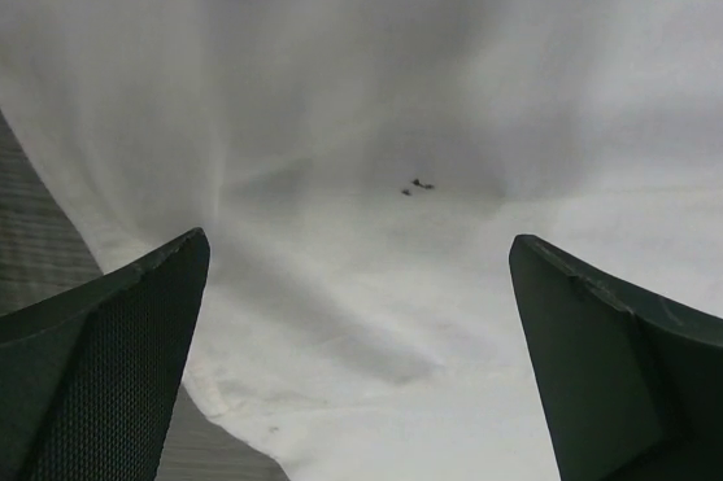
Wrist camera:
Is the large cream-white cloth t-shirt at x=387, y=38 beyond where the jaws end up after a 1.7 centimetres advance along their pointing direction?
Yes

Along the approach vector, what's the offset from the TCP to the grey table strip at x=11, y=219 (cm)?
1.0 centimetres

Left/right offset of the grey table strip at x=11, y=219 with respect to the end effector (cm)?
Left 10.9 centimetres

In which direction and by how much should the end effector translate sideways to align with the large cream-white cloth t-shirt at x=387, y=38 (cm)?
Right 0.7 centimetres

